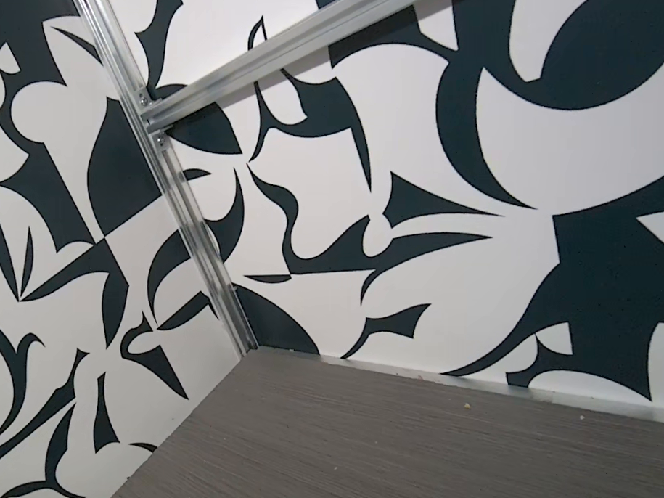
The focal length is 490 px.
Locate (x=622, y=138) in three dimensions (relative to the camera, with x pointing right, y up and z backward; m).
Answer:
(0.210, 0.076, -0.496)

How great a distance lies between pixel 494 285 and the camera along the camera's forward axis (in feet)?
2.00

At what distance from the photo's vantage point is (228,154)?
2.332 feet

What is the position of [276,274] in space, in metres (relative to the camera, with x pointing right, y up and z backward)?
(-0.088, -0.037, -0.779)

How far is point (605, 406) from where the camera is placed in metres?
0.58

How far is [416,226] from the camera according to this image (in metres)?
0.62

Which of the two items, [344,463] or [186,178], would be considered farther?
[186,178]

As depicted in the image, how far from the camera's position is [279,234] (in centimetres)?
73.8

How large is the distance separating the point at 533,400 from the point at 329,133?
13.54 inches

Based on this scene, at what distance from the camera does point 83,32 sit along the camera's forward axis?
2.239 ft

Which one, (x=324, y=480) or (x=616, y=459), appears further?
(x=324, y=480)

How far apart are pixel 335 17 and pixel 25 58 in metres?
0.42

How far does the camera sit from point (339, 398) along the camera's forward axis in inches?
26.50

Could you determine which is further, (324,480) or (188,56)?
(188,56)

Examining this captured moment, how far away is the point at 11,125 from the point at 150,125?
208 millimetres

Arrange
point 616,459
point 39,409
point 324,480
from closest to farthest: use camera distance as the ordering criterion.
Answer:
1. point 616,459
2. point 324,480
3. point 39,409

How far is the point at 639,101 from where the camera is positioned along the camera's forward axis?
1.575 feet

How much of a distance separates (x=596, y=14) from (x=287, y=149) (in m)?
0.31

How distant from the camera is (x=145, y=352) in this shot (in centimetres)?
74.0

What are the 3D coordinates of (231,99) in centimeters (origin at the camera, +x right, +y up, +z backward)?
(-13.5, 18.4, -66.1)

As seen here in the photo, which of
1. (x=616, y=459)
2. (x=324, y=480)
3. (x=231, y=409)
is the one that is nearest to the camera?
(x=616, y=459)

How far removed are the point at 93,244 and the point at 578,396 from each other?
0.62 metres

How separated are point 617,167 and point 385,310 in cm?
28.1
